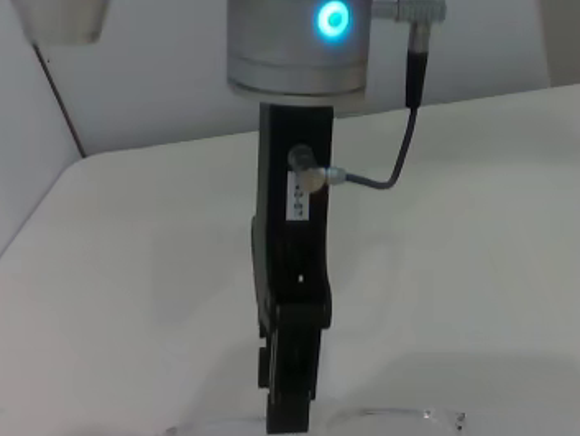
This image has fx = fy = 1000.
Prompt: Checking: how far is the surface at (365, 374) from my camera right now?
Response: About 526 mm from the camera.

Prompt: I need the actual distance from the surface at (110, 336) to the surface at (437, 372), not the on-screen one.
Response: The distance is about 214 mm.

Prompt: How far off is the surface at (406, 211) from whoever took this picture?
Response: The depth is 644 mm.

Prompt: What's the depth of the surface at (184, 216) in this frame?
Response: Around 717 mm.

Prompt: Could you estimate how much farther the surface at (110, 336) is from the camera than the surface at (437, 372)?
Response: The surface at (110, 336) is farther by 109 mm.

